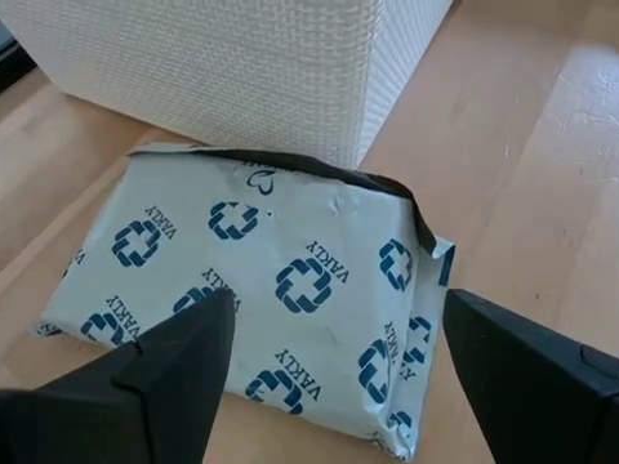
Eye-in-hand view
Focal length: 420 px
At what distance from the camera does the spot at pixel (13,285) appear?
~9.4 inches
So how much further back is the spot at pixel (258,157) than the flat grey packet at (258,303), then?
~1.4 inches
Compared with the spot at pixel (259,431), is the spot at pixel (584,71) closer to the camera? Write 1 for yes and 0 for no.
0
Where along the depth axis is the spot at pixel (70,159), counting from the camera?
~11.5 inches
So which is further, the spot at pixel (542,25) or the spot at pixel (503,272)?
the spot at pixel (542,25)
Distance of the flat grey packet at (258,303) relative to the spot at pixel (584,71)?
~11.9 inches
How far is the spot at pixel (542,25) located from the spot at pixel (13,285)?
~17.0 inches
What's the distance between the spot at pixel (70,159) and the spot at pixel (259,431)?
~9.1 inches
